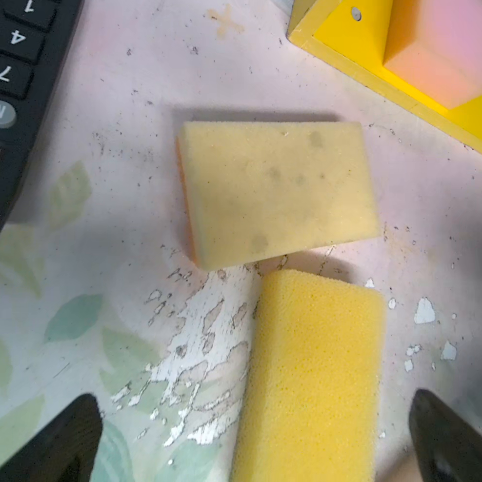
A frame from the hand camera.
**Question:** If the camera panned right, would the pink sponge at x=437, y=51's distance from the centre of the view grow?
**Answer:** no

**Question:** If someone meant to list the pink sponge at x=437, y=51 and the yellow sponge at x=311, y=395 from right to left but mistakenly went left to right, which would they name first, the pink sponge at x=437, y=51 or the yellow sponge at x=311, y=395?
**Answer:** the yellow sponge

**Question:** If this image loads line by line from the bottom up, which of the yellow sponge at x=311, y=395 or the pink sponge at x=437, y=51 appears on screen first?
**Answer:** the yellow sponge

